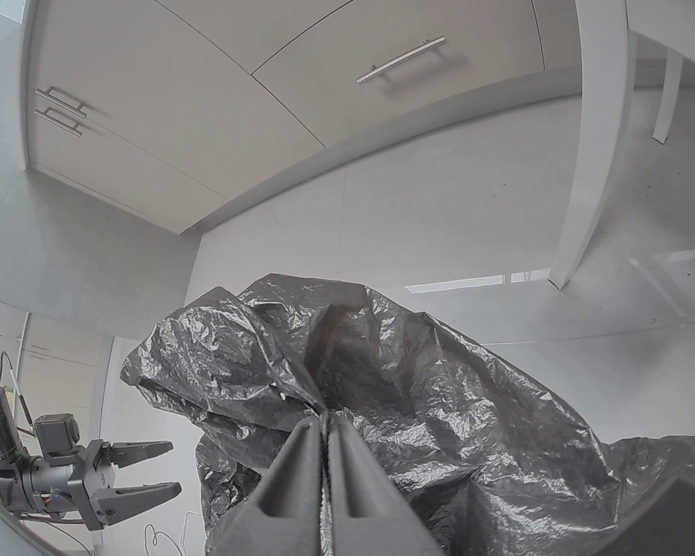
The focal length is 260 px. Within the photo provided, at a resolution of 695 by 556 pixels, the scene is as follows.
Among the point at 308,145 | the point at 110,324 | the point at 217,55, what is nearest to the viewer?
the point at 217,55

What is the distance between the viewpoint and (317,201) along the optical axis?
0.666m

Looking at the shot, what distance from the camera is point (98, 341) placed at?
149.2 cm

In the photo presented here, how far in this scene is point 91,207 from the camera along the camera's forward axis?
63.9cm

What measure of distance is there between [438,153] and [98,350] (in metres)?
2.544

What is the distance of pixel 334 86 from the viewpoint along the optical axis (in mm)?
393

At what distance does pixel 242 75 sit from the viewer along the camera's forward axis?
36.0 centimetres

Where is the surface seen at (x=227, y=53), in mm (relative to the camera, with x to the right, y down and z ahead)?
(-187, -377, 316)

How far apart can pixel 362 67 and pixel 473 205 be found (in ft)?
0.986

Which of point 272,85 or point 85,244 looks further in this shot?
point 85,244

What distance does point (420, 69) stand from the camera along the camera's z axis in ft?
1.154

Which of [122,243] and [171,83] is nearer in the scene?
[171,83]

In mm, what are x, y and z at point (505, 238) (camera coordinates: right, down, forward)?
(256, -64, 385)

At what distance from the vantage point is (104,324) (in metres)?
0.653

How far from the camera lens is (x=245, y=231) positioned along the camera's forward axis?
825mm

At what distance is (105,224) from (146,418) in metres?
0.863

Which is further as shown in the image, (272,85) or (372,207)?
(372,207)

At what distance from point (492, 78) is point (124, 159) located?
87.6 cm

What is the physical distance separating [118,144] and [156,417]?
102.3cm

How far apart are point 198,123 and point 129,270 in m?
0.656

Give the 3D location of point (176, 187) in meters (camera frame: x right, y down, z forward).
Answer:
(-0.513, -0.281, 0.657)

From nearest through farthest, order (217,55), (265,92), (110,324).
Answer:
(217,55)
(265,92)
(110,324)

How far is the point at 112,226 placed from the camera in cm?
70.8
